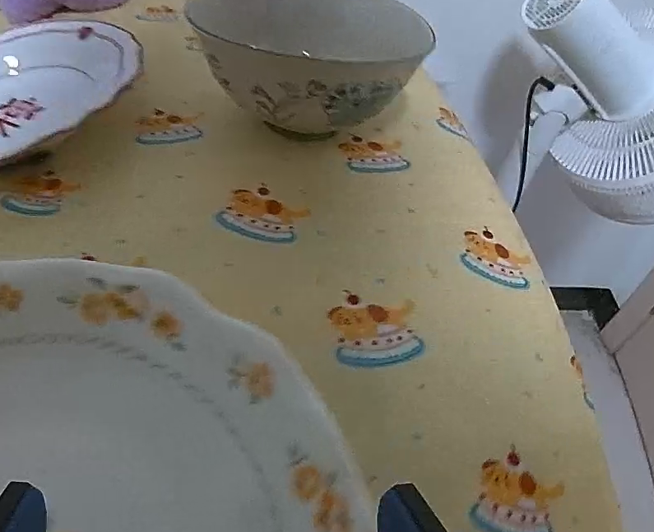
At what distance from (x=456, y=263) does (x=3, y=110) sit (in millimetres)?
285

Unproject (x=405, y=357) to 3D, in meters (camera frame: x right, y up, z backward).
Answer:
(0.032, -0.036, -0.200)

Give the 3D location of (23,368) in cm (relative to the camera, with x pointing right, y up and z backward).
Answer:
(-10.7, -3.4, -15.4)

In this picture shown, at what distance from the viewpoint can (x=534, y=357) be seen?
0.697 feet

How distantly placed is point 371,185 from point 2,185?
0.198 metres

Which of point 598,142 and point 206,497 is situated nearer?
point 206,497

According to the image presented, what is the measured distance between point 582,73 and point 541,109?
0.073 m

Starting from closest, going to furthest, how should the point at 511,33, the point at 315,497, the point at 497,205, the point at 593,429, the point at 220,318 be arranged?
the point at 315,497 < the point at 220,318 < the point at 593,429 < the point at 497,205 < the point at 511,33

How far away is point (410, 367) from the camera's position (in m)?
0.198

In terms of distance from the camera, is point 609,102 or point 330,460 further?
point 609,102

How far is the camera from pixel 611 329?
1180mm

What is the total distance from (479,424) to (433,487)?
3.3 cm

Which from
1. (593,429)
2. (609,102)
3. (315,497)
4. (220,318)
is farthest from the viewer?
(609,102)

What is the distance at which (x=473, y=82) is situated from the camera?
67.4cm

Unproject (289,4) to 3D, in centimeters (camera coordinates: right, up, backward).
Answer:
(-1.4, 16.2, -28.5)

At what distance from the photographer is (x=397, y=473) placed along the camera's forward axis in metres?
0.169

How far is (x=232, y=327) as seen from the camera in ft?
0.511

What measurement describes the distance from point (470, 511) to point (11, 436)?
16.7 cm

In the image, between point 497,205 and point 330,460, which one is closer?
point 330,460

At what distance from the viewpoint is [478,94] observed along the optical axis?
0.691 m

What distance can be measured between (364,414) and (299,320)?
0.152 ft

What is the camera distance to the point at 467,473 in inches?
6.81

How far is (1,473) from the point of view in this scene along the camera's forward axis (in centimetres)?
13.4
